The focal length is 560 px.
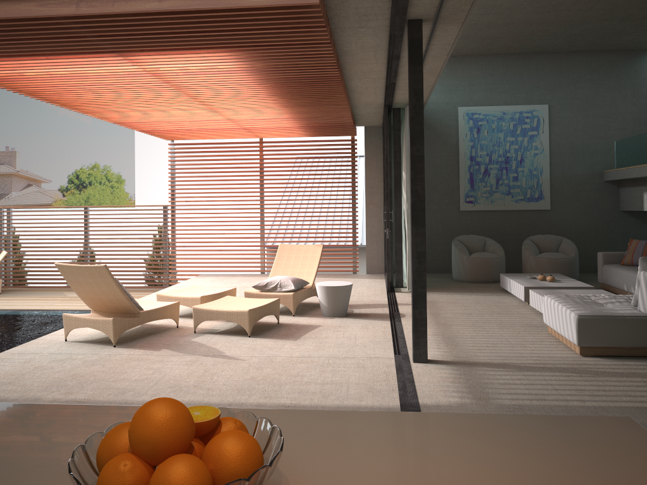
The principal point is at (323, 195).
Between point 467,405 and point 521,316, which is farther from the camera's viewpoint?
point 521,316

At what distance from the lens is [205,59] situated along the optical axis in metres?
5.32

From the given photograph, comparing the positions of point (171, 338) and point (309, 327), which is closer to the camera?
point (171, 338)

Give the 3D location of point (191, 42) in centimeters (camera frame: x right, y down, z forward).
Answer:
(-113, -131, 476)

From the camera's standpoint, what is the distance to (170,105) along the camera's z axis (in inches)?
301

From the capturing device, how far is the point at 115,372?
4646 millimetres

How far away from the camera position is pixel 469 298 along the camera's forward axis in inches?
315

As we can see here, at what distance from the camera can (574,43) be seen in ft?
33.9

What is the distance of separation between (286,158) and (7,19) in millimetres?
7434

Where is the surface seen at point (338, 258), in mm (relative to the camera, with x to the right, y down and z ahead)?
(301, 1275, 11307)

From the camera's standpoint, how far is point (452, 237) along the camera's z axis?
11047mm

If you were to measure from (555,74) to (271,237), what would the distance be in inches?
256

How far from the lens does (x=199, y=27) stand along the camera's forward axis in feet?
14.5

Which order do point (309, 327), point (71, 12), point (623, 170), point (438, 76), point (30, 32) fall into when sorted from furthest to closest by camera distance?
point (623, 170)
point (438, 76)
point (309, 327)
point (30, 32)
point (71, 12)

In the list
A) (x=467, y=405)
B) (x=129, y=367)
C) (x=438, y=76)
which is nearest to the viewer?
(x=467, y=405)

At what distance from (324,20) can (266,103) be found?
3.41 meters

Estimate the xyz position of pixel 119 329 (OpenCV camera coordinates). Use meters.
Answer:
(-2.03, 1.33, 5.55)

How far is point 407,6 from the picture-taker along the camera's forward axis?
4385 mm

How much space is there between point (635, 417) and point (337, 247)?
11011mm

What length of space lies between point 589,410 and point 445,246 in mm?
7480

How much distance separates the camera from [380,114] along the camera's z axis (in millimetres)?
9824

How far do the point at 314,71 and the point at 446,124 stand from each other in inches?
228

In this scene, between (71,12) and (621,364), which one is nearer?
(71,12)
